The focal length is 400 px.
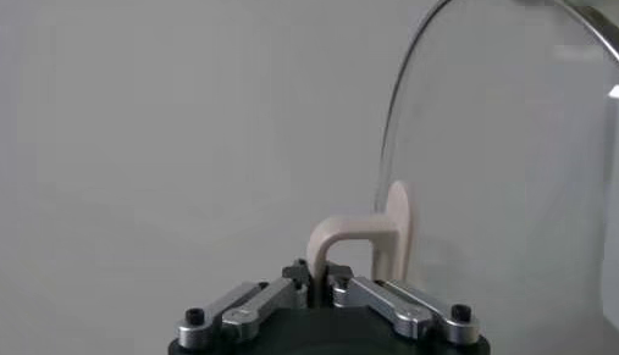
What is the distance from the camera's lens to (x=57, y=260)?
0.705m

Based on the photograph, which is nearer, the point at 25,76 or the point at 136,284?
the point at 25,76

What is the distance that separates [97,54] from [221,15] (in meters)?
0.206

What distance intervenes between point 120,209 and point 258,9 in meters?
0.396

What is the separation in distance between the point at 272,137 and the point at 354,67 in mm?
155

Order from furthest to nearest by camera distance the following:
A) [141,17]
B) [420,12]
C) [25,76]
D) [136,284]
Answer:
[136,284]
[25,76]
[141,17]
[420,12]

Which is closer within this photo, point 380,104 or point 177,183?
point 380,104

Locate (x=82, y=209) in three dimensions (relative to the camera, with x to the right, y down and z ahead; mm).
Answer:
(-391, 55, 672)

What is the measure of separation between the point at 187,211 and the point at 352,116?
1.012 ft

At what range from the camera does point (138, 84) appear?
0.600m

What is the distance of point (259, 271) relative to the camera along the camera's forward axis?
0.671 m

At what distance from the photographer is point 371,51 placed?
1.807 ft

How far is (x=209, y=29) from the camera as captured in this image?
0.565 meters

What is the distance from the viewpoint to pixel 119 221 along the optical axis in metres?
0.669

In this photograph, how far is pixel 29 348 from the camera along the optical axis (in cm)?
76.8

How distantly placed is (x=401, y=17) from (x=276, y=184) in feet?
0.971

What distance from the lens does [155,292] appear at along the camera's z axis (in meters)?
0.706

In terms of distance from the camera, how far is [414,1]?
0.526 m

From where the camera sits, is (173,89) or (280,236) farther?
(280,236)

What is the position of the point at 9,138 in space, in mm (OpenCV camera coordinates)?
(-506, -66, 649)

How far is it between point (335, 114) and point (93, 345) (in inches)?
25.00

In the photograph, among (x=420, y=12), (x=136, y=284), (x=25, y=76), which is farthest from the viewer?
(x=136, y=284)

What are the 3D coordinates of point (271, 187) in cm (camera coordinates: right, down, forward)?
(-6.0, 1.5, 62.6)
